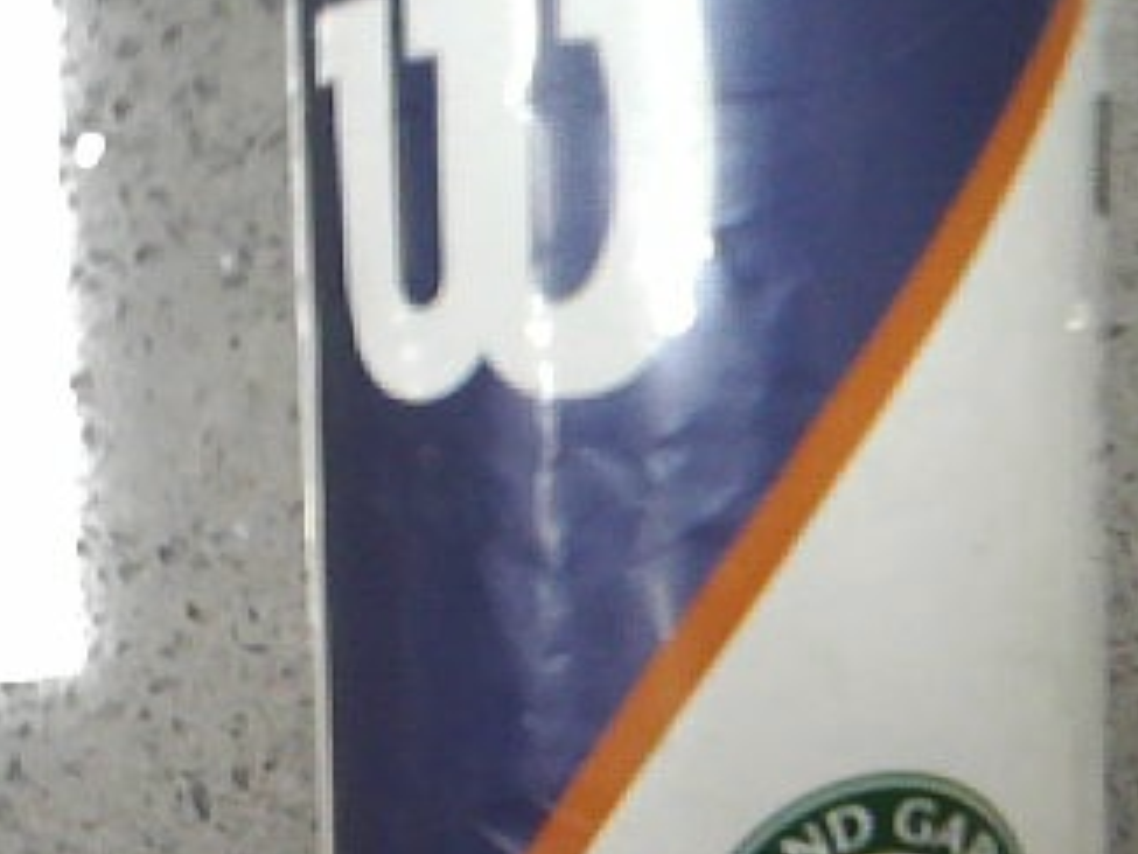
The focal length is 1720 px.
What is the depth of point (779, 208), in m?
0.122
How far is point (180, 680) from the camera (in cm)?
18.7
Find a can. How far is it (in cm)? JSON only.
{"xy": [698, 43], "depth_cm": 12.0}
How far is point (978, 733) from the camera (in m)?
0.133
